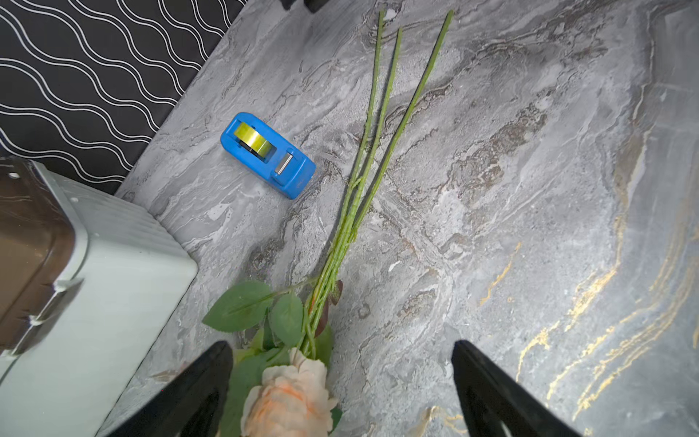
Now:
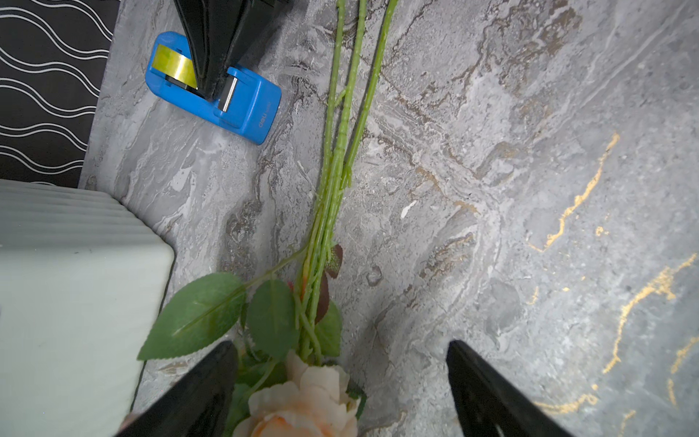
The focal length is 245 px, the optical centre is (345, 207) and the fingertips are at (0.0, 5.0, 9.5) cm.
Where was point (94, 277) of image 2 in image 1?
[145, 274]
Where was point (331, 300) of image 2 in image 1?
[328, 324]
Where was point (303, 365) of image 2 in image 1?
[303, 357]
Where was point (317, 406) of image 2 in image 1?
[309, 385]
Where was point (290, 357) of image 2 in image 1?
[294, 351]
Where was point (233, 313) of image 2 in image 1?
[261, 312]
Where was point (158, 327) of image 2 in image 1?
[215, 307]
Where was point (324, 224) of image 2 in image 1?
[333, 263]
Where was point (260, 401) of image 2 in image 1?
[270, 374]
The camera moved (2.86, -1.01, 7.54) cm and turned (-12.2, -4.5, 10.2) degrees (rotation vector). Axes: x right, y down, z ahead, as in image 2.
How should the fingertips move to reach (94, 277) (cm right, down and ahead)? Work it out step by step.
Match in image 1: (145, 274)
Lens distortion: small
Corrected for the turn = (145, 274) rotated by (12.2, 4.5, -10.2) degrees = (192, 247)
Parallax in x = 192 - 94 = 98 px
Pixels from centre = 192 - 345 = -153 px
Depth = (focal length * move right - pixels from centre * move ahead) / parallax = (245 * 2.86 - (-153) * 7.54) / 98 = (700.7 - (-1153.62)) / 98 = 1854.32 / 98 = 18.9 cm
Right of the camera: about -19.4 cm
Down from the camera: about 5.1 cm
From the fingertips = (right, down, depth) - fingertips = (-19.4, 5.1, 18.9) - (0.0, 5.0, 9.5) = (-19.4, 0.1, 9.4) cm
Between the fingers? no
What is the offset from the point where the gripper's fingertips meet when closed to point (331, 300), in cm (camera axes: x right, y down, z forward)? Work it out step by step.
Match in image 1: (328, 324)
Lens distortion: small, but non-square pixels can throw off triangulation
Depth: about 17.4 cm
Right of the camera: about -1.0 cm
Down from the camera: about 6.2 cm
From the fingertips = (right, down, depth) - fingertips = (-1.0, 6.2, 17.4) - (0.0, 5.0, 9.5) = (-1.0, 1.2, 7.9) cm
Between the fingers? no
